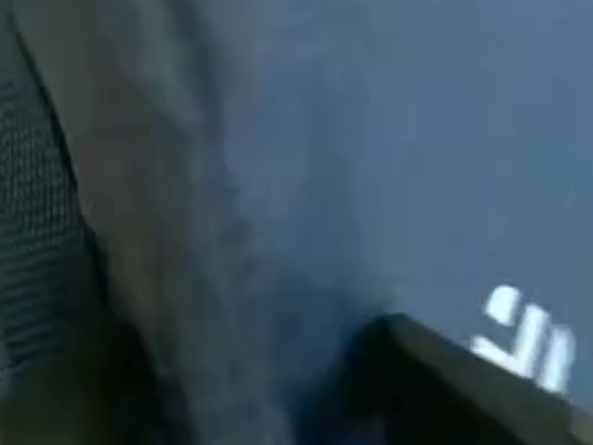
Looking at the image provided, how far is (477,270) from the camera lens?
14.0 cm

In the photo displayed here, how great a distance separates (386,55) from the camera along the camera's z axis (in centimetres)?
13.6

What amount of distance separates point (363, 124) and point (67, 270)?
55 millimetres

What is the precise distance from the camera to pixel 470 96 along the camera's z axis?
0.500ft

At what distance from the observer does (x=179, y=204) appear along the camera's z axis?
0.093 meters

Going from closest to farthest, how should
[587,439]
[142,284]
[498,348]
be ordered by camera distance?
[587,439], [142,284], [498,348]

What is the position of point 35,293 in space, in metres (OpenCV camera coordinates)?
(-0.037, 0.010, 0.101)

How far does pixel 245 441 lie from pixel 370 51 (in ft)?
0.239

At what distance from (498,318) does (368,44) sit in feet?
0.180

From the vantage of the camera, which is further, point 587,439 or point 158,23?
point 158,23

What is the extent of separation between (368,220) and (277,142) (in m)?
0.022

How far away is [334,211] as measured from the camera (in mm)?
114

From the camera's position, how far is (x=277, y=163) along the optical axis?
0.107m

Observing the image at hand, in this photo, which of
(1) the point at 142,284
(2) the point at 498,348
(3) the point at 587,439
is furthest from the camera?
(2) the point at 498,348

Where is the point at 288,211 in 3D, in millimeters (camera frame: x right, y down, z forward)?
(-2, -2, 106)

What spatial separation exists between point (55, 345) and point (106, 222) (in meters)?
0.019

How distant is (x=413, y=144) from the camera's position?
0.136 m

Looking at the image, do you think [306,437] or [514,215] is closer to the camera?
[306,437]

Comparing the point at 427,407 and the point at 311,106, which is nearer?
the point at 427,407

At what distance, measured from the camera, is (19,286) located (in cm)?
10.1

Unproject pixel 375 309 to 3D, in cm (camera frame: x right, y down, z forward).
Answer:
(1.1, 1.3, 11.6)

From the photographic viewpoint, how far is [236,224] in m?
0.098

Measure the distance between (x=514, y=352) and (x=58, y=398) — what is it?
0.304ft
